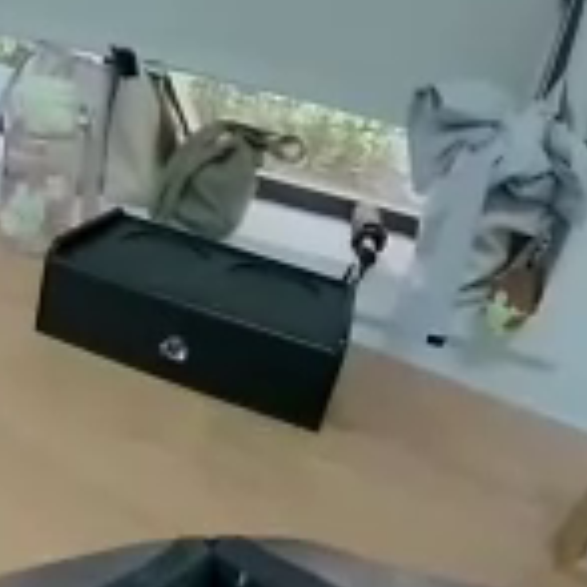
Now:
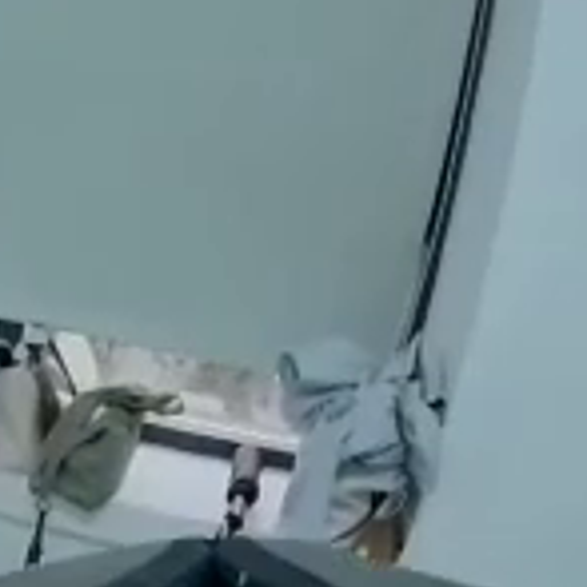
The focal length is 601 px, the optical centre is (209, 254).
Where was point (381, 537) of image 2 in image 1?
[521, 282]
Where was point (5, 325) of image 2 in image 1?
[121, 53]
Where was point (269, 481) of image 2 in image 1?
[393, 239]
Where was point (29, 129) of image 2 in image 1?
out of view
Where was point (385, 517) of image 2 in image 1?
[526, 262]
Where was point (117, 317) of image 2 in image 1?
[236, 59]
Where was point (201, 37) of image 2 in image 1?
out of view
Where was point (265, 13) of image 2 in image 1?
out of view
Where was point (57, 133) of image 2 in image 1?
out of view
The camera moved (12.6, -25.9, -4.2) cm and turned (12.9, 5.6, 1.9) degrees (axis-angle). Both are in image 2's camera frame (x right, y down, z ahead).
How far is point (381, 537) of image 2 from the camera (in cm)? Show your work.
Same point in image 1: (521, 282)
Lens distortion: too large to triangulate
Depth by eye ≈ 105.3 cm
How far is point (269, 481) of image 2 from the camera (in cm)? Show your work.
Same point in image 1: (393, 239)
Lens distortion: too large to triangulate
Depth by eye ≈ 130.0 cm
